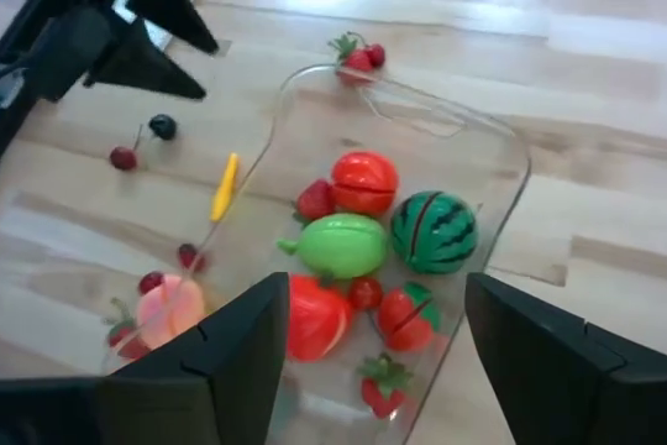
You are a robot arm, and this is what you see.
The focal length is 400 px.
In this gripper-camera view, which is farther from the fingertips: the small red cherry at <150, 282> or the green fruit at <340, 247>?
The small red cherry
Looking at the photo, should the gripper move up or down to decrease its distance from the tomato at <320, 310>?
Down
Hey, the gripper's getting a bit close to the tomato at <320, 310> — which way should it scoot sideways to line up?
Left
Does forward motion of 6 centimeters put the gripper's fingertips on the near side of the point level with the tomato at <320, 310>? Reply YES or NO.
YES
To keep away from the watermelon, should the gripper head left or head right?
Left
